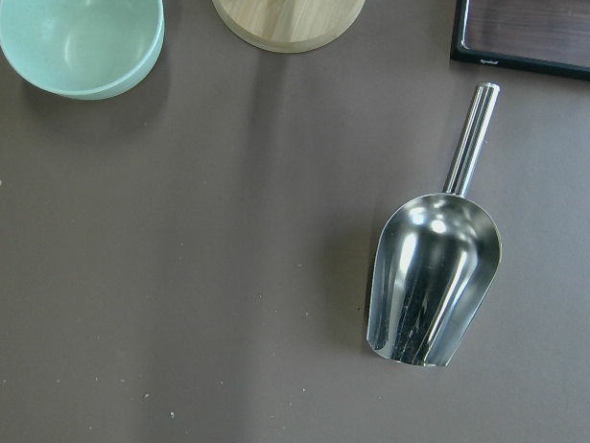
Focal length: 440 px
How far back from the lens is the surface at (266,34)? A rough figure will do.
About 40 centimetres.
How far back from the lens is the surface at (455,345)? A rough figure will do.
About 37 centimetres.
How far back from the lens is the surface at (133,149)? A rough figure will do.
About 40 centimetres.
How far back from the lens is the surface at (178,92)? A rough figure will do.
About 41 centimetres.
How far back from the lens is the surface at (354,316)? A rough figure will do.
About 39 centimetres.
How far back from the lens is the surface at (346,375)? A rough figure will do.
About 38 centimetres.
